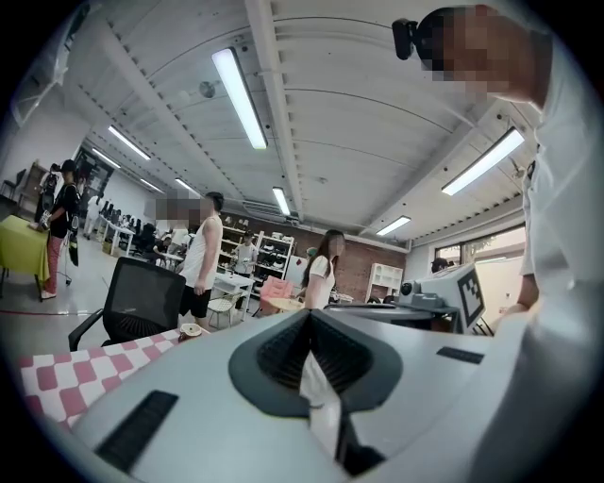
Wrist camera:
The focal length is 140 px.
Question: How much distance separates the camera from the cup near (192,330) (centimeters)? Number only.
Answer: 49.4

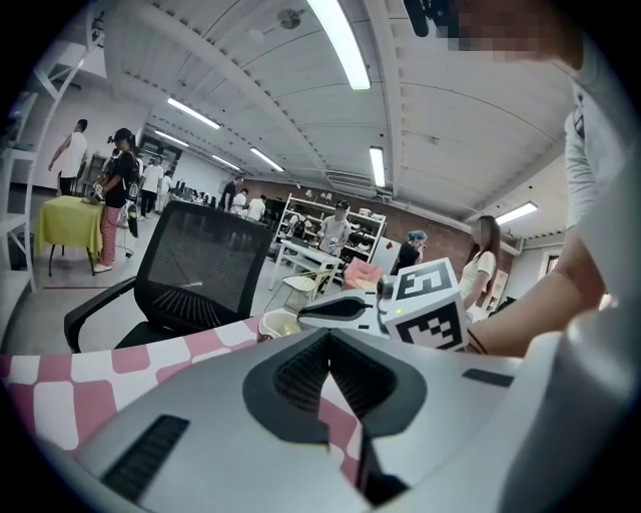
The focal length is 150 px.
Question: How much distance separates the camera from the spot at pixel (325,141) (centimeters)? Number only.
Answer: 270.3

